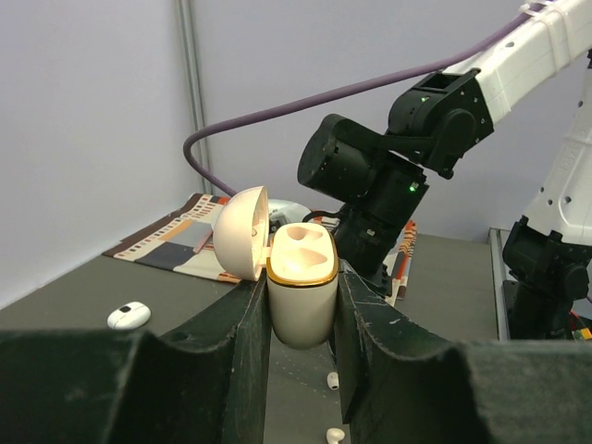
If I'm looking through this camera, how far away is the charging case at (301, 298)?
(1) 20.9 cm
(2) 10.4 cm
2
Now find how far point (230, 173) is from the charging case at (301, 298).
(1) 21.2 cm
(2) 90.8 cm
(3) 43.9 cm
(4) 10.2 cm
2
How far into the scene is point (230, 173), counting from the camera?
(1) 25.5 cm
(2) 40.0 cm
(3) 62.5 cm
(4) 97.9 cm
4
